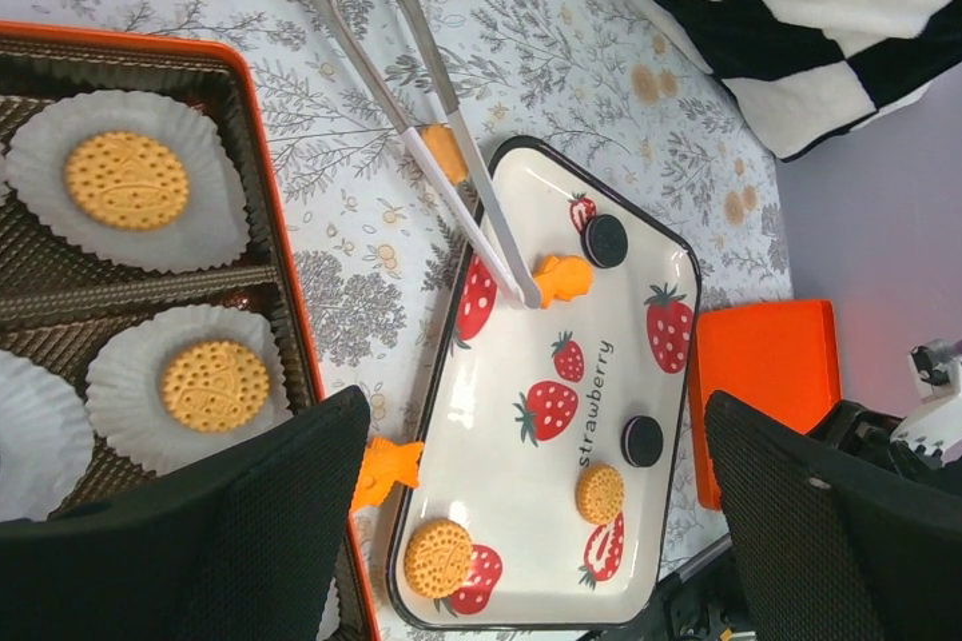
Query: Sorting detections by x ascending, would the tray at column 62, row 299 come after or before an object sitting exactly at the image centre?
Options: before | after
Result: before
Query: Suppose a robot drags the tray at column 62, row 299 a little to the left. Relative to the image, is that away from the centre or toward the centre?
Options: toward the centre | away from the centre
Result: away from the centre
